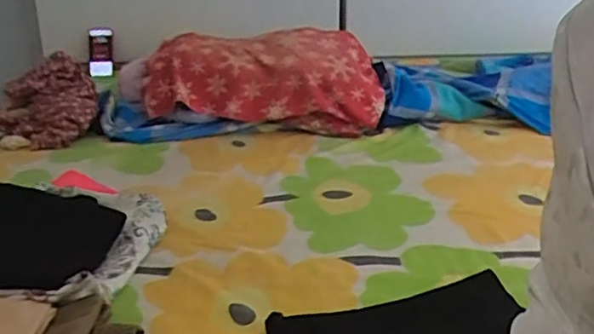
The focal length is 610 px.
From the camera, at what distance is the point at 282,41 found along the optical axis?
1.561 meters

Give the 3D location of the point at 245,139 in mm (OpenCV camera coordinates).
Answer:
(-129, -69, 1513)

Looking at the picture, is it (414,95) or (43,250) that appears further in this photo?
(414,95)

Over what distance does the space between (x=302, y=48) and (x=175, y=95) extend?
0.347m

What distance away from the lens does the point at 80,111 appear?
156.3 cm

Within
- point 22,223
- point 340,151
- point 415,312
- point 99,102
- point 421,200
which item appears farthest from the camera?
point 99,102

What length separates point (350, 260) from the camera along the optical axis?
100.9cm

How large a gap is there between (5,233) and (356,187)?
66.5 cm

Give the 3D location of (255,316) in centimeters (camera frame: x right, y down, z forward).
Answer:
(-5.9, 21.5, 87.0)

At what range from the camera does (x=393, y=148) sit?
4.665 feet

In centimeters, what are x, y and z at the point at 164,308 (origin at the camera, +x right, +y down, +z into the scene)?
(-19.4, 20.6, 88.7)

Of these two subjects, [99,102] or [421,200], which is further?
[99,102]

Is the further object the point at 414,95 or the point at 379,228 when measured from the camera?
the point at 414,95

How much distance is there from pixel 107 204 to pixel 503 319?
0.683 meters

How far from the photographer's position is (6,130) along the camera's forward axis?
1.530 meters

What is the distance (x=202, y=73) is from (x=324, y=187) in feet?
1.529

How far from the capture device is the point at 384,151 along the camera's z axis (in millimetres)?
1402

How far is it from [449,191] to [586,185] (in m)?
0.985

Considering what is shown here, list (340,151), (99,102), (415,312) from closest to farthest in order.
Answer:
(415,312) → (340,151) → (99,102)

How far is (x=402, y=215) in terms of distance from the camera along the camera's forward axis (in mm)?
1131

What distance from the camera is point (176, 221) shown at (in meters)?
1.117

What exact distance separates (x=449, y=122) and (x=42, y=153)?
100.5cm

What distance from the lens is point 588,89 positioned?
0.234m
